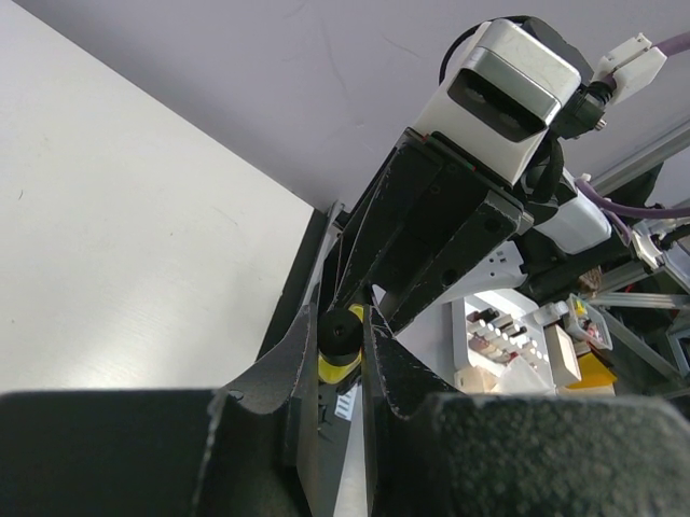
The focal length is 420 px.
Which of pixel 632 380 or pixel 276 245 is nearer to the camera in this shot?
pixel 276 245

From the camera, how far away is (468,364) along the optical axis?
78.6 centimetres

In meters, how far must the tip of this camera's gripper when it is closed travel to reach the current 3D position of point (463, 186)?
0.104

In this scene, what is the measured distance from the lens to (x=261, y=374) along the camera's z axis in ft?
0.285

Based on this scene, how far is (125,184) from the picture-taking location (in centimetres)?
59.2

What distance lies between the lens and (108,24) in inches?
26.94

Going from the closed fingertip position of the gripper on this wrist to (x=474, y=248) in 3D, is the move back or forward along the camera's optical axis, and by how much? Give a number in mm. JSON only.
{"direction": "forward", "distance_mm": 63}

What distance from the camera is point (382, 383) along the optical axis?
81 mm

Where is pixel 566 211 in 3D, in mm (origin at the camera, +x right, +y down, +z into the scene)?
(219, -54, 421)

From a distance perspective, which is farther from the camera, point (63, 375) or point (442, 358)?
point (442, 358)

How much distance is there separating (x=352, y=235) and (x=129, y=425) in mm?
217

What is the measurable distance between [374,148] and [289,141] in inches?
6.23

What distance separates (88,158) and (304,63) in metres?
0.350

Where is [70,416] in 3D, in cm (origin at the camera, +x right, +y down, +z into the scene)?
(-2.2, 1.2, 3.3)

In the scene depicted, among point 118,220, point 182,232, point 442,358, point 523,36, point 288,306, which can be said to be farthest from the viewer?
point 442,358

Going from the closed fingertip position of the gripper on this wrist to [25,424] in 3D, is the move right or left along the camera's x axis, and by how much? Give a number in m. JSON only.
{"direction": "left", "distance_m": 0.024}

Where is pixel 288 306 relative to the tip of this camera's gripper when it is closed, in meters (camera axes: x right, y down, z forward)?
(-0.091, 0.047, 0.516)

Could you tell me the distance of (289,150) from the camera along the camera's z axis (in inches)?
31.21

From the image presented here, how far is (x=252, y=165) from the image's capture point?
827 mm

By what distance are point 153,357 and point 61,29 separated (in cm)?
59.9

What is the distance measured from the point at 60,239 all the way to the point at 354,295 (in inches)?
17.86

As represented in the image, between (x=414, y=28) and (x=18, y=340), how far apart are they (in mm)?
631

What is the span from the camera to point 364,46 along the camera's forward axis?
0.638 metres

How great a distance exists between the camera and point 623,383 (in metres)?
2.796

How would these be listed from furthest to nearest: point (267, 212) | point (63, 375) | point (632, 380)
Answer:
point (632, 380) → point (267, 212) → point (63, 375)

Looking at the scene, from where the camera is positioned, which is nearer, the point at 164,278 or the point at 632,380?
the point at 164,278

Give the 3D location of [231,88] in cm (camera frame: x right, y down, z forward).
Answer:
(-20.1, -30.4, 72.6)
